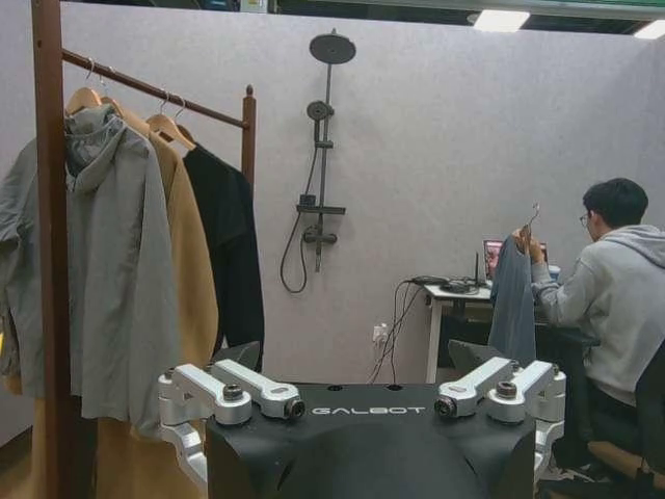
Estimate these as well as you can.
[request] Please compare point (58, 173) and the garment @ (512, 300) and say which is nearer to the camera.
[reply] point (58, 173)
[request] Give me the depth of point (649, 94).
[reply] around 2.31 metres
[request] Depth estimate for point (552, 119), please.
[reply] around 2.34 metres
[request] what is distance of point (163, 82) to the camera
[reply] around 2.31 metres
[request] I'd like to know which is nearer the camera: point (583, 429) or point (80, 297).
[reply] point (80, 297)
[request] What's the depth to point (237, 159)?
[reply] around 2.36 metres
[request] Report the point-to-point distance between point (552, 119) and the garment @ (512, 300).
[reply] around 1.37 metres
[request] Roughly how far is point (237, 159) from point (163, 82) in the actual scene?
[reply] around 0.60 metres
